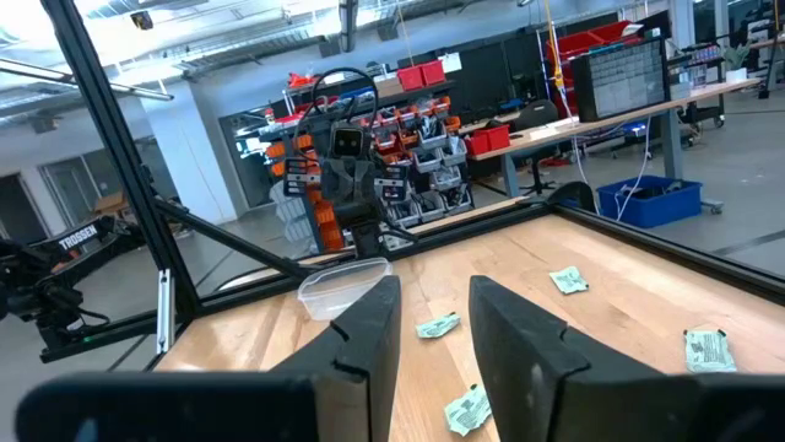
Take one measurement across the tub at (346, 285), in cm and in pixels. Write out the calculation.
Physical size ≈ 14.9 cm
Opposite edges: (306, 307), (382, 256)
Size in the image = √((382 - 306)² + (307 - 256)²) = 92 px
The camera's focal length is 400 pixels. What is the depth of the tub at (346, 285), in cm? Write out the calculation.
Distance from the camera = focal length × physical size / size in the image = 400 × 14.9 / 92 = 64.8 cm
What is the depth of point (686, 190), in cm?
255.1
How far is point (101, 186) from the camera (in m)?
5.10
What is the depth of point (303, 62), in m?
5.16
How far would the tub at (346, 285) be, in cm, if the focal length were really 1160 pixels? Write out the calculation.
Distance from the camera = focal length × physical size / size in the image = 1160 × 14.9 / 92 = 187.9 cm
